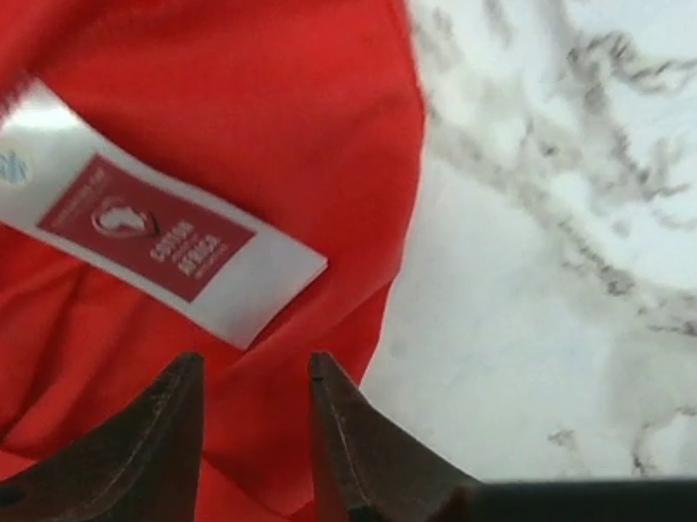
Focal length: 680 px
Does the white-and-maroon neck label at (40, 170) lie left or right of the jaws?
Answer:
I'm going with left.
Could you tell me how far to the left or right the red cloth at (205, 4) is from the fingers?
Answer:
Roughly 1 centimeter left.
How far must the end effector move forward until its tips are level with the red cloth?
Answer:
Around 5 centimeters forward.
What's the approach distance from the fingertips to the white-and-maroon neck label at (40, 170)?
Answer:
2 centimeters more.
